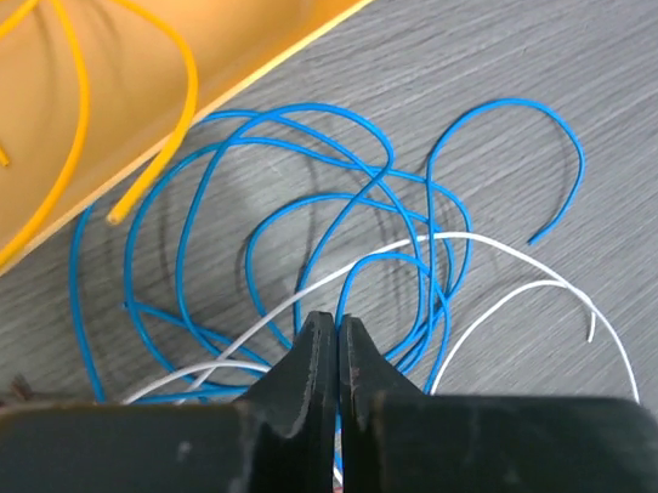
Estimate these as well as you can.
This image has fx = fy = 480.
Operator: What's the camera depth reading for the spot at column 232, row 147 in centimeters? Roughly is fine. Number only.
Robot: 15
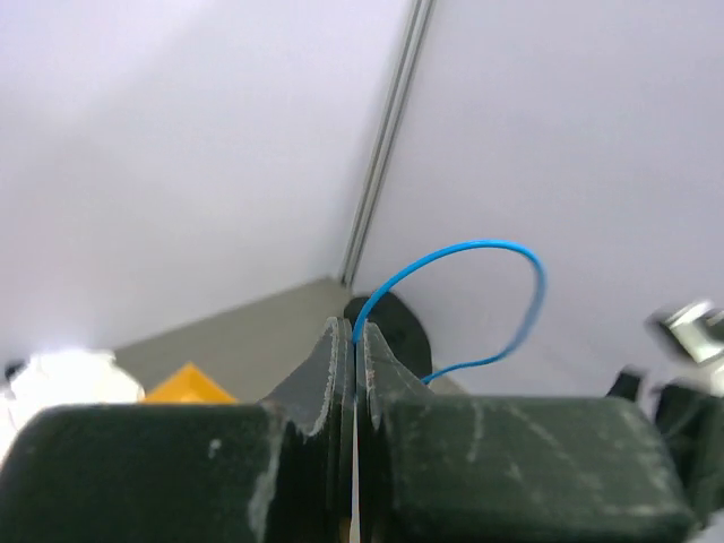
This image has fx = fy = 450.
Operator: What's the camera depth reading for the spot at column 429, row 148 in centimeters? Roughly is fine. Number only.
Robot: 86
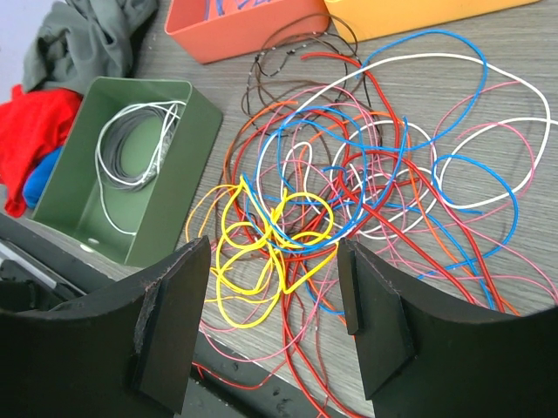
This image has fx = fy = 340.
Operator: What's the camera depth reading for the spot at column 498, row 84 in centimeters? Roughly is fine. Number only.
Robot: 27
